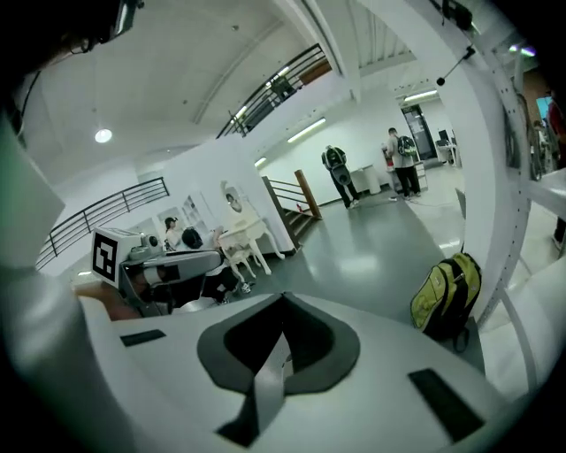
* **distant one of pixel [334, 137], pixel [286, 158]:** pixel [286, 158]
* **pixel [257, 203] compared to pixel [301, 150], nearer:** pixel [257, 203]
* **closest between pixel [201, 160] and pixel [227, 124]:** pixel [201, 160]
